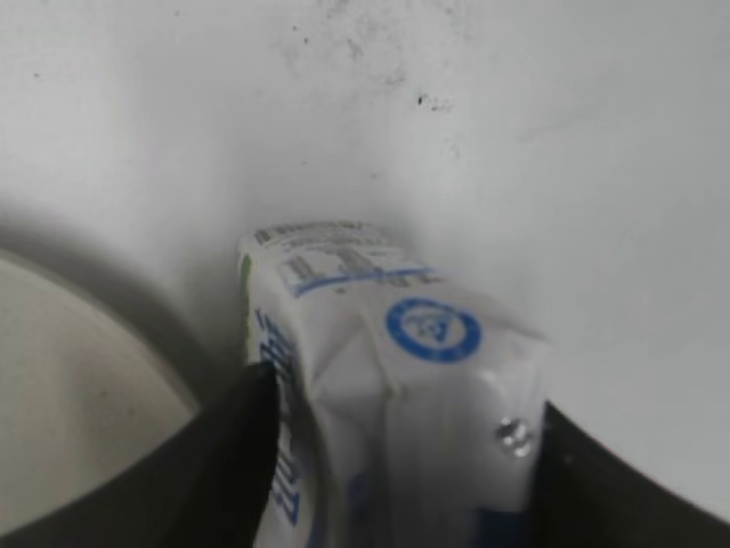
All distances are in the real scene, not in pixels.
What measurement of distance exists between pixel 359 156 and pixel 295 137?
0.020m

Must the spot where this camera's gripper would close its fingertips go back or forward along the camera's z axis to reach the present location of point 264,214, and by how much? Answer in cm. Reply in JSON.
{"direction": "forward", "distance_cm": 4.3}

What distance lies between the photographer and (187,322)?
0.164 meters

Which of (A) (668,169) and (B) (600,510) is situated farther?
(A) (668,169)

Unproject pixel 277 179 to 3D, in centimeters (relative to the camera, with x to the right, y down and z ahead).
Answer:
(-2.5, -2.2, 16.3)

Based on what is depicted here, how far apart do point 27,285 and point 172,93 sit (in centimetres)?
6.1

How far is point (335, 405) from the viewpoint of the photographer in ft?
0.286

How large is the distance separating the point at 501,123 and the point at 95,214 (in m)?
0.121

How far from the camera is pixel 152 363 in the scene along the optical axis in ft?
0.505

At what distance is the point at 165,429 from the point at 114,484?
0.088 m

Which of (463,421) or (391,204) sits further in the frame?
(391,204)

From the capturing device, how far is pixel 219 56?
0.491ft

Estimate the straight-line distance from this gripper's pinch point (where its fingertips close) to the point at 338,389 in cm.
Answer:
3.5

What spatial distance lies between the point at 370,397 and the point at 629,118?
0.490 ft

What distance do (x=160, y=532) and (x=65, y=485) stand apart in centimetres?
11.4

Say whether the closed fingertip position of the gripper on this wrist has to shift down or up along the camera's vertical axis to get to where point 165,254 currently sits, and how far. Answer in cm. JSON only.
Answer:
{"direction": "up", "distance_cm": 3.2}

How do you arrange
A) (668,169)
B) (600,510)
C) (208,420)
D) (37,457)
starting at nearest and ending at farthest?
(600,510)
(208,420)
(37,457)
(668,169)

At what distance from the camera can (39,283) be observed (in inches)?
5.61

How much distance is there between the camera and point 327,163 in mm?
165

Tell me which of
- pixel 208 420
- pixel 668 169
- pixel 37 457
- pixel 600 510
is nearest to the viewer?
pixel 600 510

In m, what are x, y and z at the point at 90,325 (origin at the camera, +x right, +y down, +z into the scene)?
(-0.072, 0.018, 0.148)

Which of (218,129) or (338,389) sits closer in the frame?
(338,389)

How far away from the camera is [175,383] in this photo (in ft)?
0.518

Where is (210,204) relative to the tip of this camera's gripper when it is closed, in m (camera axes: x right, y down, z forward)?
(-0.046, -0.046, 0.039)

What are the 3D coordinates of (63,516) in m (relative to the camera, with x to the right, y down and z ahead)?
(-0.036, 0.031, 0.067)

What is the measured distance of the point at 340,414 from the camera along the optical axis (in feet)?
0.286

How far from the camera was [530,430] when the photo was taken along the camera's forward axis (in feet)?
0.294
